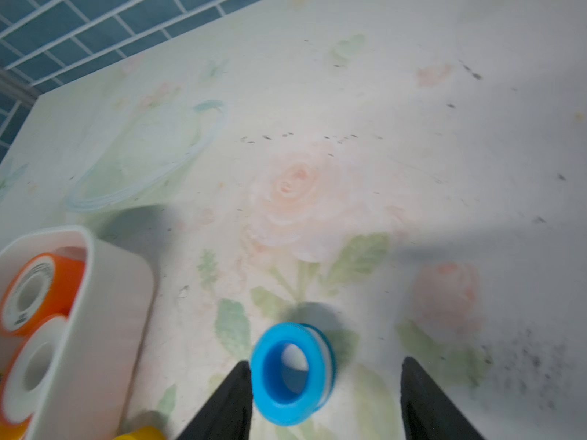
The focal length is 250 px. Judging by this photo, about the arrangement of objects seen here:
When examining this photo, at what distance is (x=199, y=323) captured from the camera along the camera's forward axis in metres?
0.224

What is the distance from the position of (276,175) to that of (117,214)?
0.747ft

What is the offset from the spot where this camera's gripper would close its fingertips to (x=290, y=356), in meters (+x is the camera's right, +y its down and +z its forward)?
(-0.012, 0.039, 0.085)

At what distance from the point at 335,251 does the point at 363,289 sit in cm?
3.6

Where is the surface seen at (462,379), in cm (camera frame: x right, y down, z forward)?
(9.9, 8.7, 13.2)

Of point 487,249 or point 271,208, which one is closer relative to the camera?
point 487,249

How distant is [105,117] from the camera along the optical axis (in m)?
0.468

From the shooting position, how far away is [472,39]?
213 mm

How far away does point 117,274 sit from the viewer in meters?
0.224

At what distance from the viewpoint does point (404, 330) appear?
0.153 m

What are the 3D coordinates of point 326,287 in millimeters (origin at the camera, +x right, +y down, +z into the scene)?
(26, 49, 187)

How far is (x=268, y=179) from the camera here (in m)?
0.254

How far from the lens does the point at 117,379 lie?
0.216m

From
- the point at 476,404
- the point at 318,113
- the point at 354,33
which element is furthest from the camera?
the point at 354,33

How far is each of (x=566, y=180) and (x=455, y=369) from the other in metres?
0.136

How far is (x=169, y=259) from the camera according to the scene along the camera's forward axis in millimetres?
268

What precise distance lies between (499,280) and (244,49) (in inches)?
15.48

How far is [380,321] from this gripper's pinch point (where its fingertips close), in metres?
0.085

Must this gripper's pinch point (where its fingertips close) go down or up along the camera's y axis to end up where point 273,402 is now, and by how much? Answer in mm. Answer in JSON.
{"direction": "down", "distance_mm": 49}

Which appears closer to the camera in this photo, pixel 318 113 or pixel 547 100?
pixel 547 100

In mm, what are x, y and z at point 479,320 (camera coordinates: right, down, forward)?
(114, 57, 139)

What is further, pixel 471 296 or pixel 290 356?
pixel 290 356

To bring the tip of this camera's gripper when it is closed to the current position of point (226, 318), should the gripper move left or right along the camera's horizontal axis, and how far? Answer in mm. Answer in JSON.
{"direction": "left", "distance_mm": 66}

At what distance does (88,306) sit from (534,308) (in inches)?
11.92

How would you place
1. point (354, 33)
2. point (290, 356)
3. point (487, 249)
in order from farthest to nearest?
point (354, 33) → point (290, 356) → point (487, 249)

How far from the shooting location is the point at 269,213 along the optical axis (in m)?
0.237

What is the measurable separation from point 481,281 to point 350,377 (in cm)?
10.2
